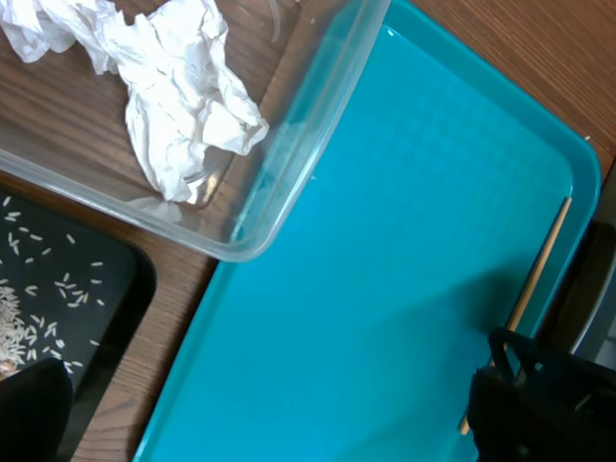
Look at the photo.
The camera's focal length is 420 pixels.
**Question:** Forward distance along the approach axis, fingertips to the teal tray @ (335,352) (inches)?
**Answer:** 7.4 in

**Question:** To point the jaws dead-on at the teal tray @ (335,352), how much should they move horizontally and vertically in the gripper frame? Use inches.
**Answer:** right: 2.0 in, then down: 6.3 in

